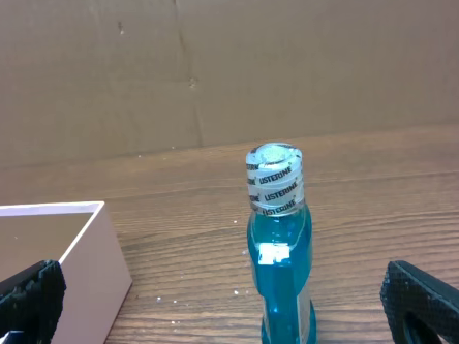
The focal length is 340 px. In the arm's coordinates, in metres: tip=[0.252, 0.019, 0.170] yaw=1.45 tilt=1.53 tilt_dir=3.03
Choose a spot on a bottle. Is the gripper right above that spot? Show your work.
Bottle: pixel (279, 229)
Spot straight below the gripper: below the picture
Gap right in the picture ≈ 0.027 m
Gap up in the picture ≈ 0.083 m
Picture right, in the arm's axes = (cos(yaw), sin(yaw)) = (cos(1.45), sin(1.45)) = (0.121, 0.993)
Picture up, in the arm's axes = (-sin(yaw), cos(yaw)) = (-0.993, 0.121)
Move = gap right * picture right + gap up * picture up = 0.027 * (0.121, 0.993) + 0.083 * (-0.993, 0.121) = (-0.079, 0.037) m
Target = tip + move = (0.252, 0.019) + (-0.079, 0.037) = (0.173, 0.056) m
Distance to move = sqrt((-0.079)^2 + 0.037^2) = 0.087 m
Lined up (within 0.02 m)? 0.087 >= 0.02, so no
